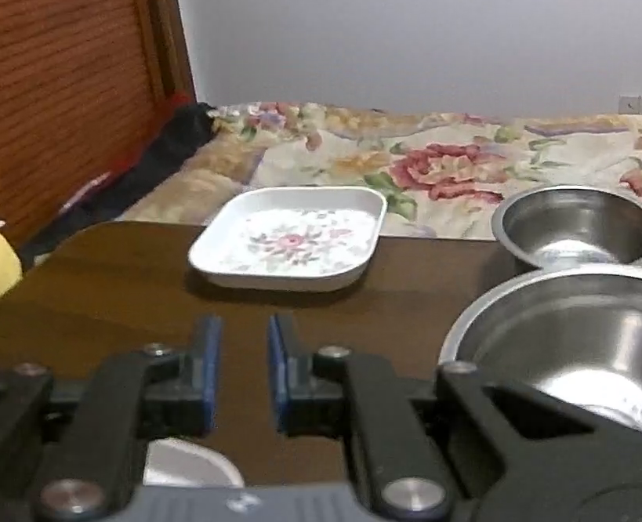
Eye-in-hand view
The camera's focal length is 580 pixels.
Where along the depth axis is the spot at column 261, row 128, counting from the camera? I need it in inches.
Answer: 56.7
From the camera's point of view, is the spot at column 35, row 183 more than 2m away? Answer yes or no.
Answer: No.
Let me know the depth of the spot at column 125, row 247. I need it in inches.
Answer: 21.0
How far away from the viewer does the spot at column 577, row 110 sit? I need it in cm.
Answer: 203.0
